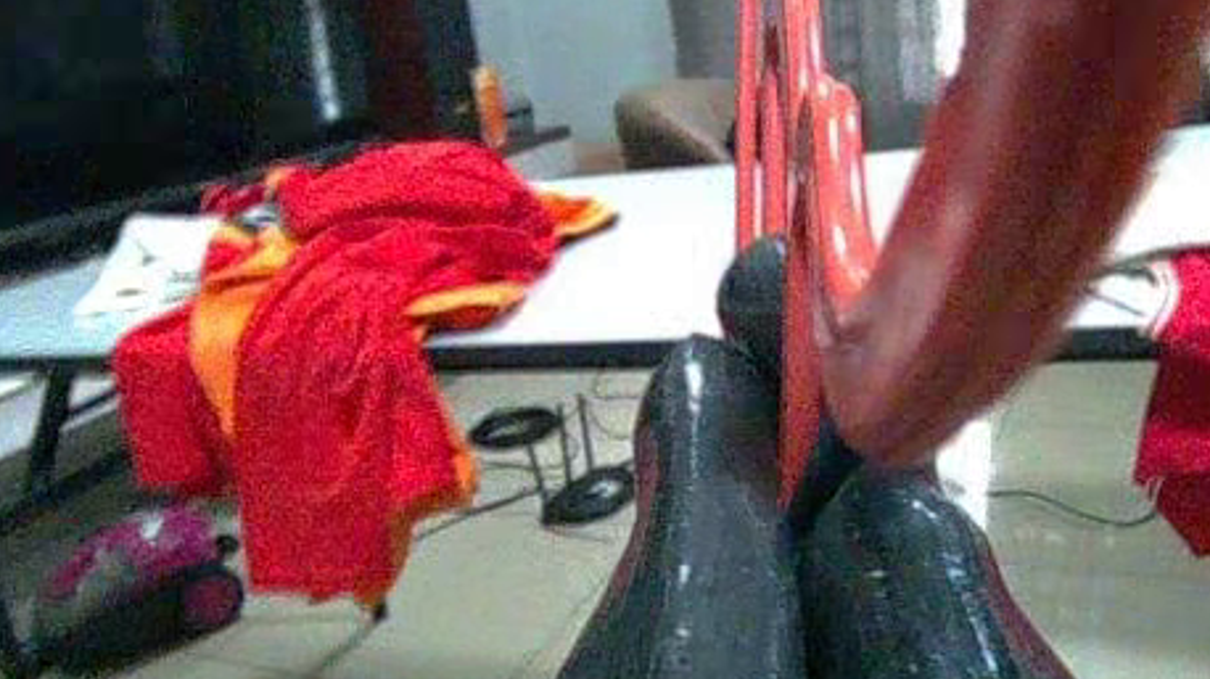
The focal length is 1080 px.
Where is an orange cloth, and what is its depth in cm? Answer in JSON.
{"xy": [302, 392], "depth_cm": 73.7}
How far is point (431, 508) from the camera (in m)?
0.754
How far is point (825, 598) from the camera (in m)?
0.070
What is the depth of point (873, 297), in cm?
6.5
